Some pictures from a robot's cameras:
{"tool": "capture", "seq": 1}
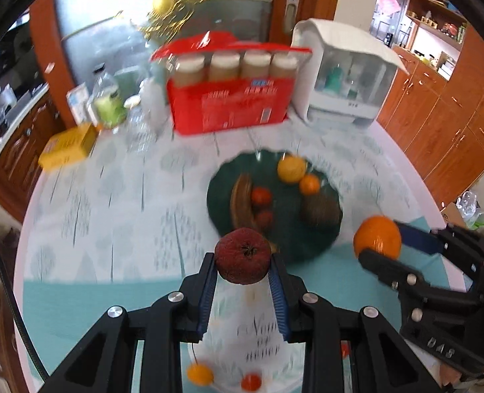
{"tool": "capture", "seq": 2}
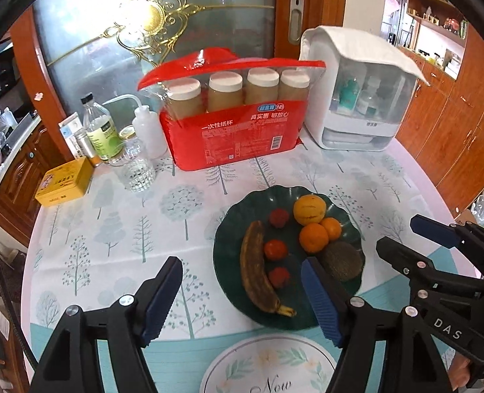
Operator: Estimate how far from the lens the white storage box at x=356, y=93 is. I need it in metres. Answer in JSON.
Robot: {"answer_m": 0.381}
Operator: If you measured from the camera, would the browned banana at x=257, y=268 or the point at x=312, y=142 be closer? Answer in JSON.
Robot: {"answer": "browned banana at x=257, y=268"}
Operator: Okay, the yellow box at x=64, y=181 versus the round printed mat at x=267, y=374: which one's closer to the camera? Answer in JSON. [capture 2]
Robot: {"answer": "round printed mat"}
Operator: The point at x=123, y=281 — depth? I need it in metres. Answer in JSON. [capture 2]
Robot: {"answer_m": 0.275}
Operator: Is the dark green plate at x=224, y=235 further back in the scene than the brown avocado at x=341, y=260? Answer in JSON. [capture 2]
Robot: {"answer": true}
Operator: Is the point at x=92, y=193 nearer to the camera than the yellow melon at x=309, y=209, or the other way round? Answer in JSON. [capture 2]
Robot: {"answer": "yellow melon at x=309, y=209"}
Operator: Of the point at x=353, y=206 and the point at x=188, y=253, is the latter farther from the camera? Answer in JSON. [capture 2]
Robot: {"answer": false}
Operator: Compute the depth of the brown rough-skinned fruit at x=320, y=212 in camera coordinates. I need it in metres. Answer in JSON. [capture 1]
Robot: {"answer_m": 0.298}
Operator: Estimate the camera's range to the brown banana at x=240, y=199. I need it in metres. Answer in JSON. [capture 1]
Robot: {"answer_m": 0.324}
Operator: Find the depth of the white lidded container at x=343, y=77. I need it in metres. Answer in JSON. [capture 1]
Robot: {"answer_m": 0.411}
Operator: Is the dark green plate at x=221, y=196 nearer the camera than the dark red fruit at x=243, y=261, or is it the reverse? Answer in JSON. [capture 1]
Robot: {"answer": "dark red fruit"}
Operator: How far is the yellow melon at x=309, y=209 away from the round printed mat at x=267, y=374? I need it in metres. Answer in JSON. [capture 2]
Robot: {"answer_m": 0.252}
